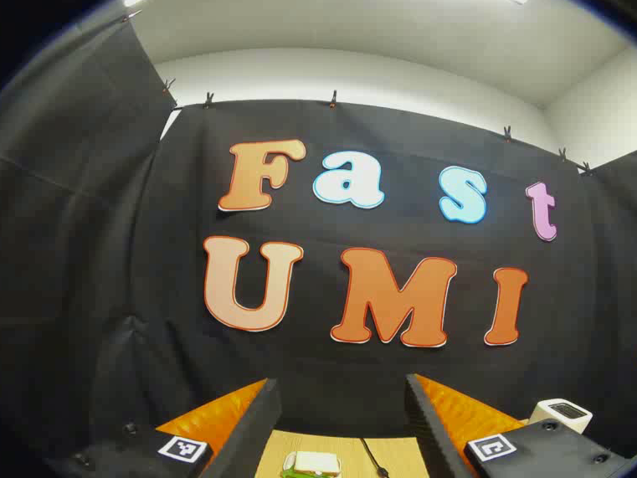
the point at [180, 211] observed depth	81.8 cm
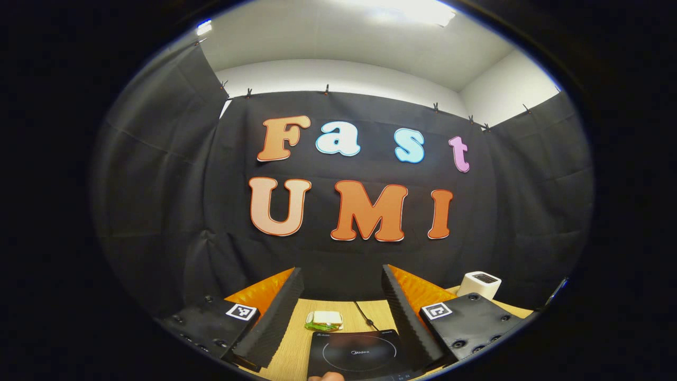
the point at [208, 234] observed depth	64.4 cm
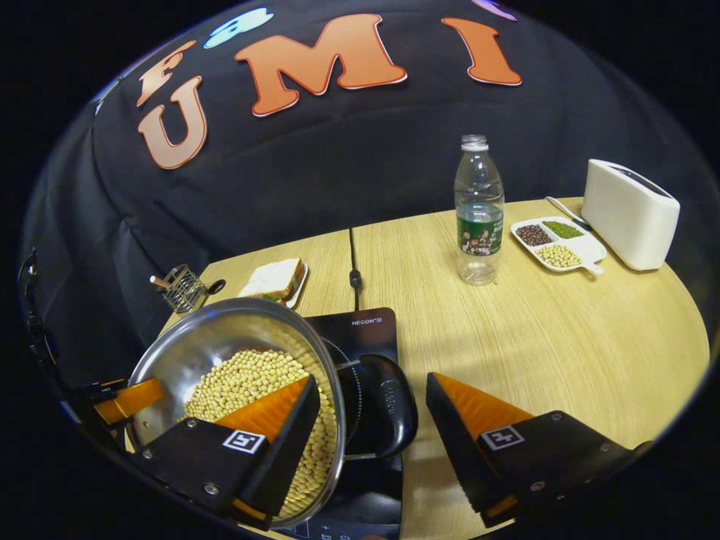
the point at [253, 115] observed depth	38.5 cm
